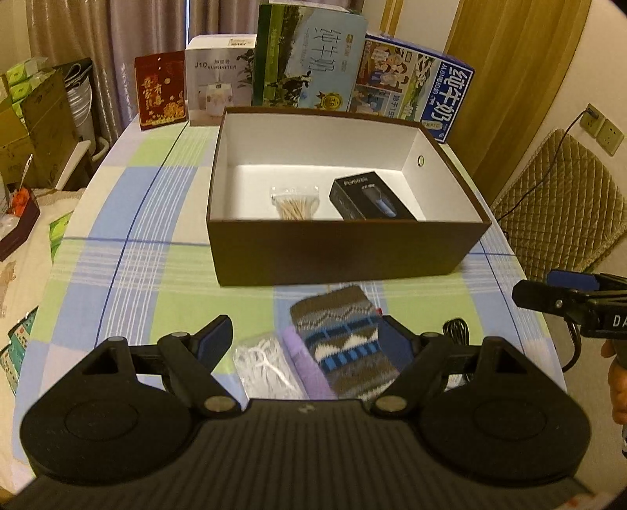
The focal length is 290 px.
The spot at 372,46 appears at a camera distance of 48.7 cm.
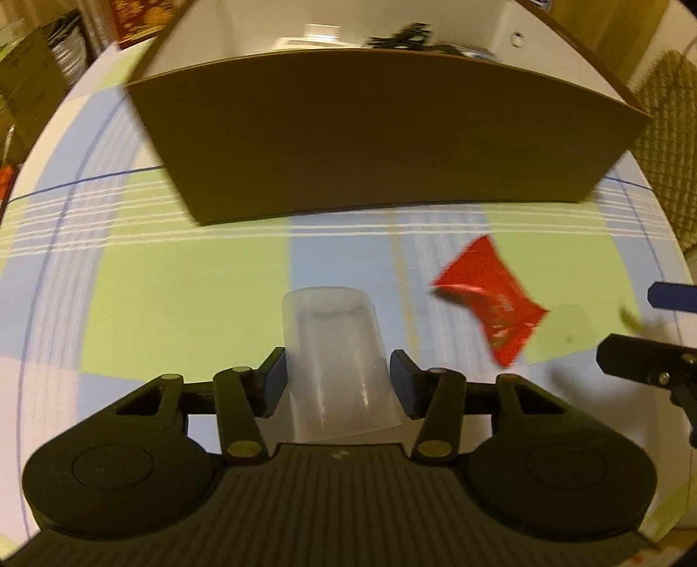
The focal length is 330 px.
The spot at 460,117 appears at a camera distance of 14.8 cm.
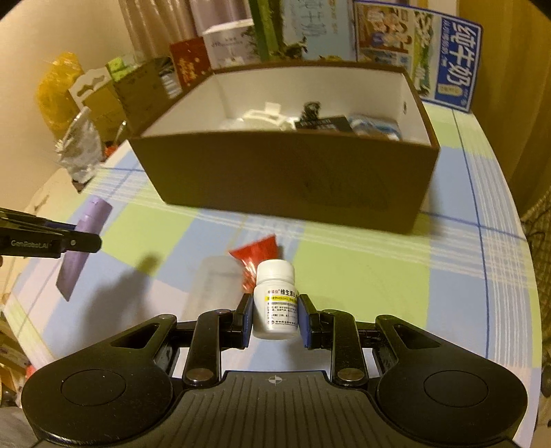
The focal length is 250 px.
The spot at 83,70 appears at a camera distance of 99.3 cm.
